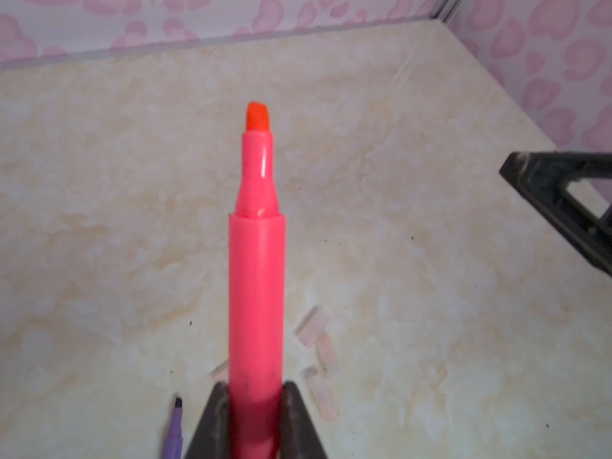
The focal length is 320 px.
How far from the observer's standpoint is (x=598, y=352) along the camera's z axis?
1.431ft

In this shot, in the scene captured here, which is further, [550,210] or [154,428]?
[154,428]

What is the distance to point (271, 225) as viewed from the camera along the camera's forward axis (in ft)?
0.256

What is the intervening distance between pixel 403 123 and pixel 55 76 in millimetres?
494

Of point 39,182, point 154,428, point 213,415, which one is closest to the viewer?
point 213,415

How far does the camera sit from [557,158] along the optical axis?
0.164 m

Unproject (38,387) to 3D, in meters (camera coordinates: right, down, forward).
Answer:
(-0.219, 0.123, 0.231)

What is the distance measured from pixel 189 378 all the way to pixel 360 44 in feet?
1.853

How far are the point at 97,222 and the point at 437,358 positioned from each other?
0.380 metres

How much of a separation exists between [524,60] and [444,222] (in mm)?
416

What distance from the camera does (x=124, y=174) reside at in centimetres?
33.3

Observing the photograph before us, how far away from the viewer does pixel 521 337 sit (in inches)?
16.18

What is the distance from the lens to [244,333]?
7.9 cm

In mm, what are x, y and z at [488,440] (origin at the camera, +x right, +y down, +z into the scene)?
(170, 189, 345)

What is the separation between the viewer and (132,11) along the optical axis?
401 mm

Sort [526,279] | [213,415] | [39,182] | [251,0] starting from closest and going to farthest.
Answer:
[213,415], [39,182], [526,279], [251,0]

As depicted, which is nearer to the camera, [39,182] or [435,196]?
[39,182]

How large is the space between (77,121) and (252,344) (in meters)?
0.399

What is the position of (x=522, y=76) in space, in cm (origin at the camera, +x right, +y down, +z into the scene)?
(39.8, -27.2, 66.9)

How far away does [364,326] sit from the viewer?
352 mm

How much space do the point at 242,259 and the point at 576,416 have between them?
18.15 inches

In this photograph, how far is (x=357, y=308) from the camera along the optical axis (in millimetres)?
358

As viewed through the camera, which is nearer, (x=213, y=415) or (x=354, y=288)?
(x=213, y=415)
